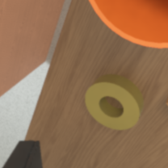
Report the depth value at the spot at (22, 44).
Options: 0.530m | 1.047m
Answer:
1.047m
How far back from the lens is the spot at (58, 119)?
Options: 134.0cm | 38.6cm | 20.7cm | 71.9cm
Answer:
38.6cm
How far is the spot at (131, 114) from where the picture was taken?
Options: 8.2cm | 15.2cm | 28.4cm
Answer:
28.4cm
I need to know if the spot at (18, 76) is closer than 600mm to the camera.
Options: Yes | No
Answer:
No
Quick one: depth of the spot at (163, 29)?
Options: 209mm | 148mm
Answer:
148mm
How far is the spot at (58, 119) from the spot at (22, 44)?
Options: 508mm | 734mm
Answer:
734mm
